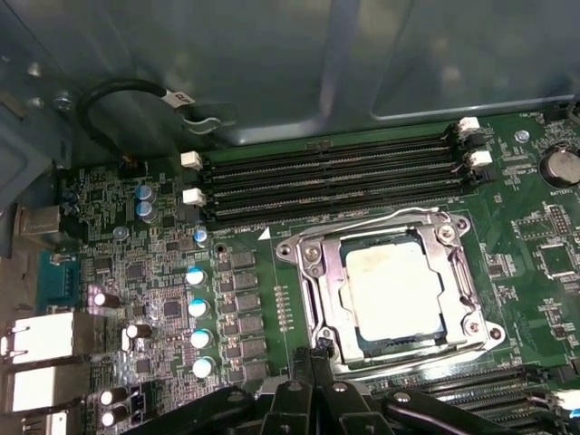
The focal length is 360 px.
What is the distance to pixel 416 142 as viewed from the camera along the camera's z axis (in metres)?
0.20

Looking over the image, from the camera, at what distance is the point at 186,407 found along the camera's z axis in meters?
0.09

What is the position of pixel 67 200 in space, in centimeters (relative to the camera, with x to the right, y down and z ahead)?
(-11.5, -1.1, 18.5)

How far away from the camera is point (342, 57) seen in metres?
0.15

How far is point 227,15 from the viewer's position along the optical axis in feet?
0.41

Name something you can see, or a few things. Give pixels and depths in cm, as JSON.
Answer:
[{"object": "cpu", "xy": [391, 288], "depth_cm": 17.2}]

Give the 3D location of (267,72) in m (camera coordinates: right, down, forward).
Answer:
(-0.009, -0.066, 0.157)

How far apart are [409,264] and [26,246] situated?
0.18 metres

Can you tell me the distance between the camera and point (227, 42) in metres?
0.14

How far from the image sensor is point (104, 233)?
0.18 m

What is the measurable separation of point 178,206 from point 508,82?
0.19m

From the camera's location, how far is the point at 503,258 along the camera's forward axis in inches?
7.33

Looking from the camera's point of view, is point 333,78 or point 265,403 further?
point 333,78

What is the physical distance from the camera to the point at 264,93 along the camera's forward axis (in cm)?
17.0

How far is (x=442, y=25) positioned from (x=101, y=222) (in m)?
0.18

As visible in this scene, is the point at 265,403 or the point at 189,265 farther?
the point at 189,265

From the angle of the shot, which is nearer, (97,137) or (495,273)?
(97,137)
